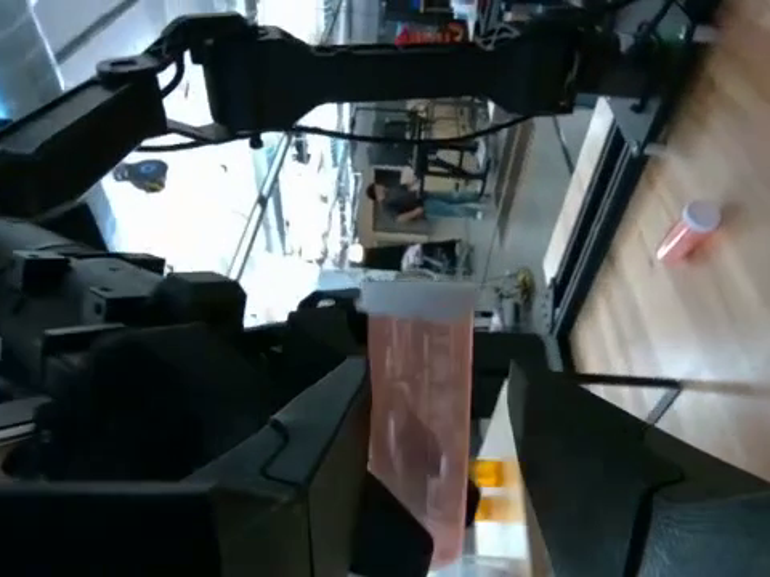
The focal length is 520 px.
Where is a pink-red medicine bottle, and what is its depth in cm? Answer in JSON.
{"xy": [698, 221], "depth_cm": 38.9}
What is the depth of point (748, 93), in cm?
36.6
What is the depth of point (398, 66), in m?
0.44
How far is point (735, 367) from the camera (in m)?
0.36
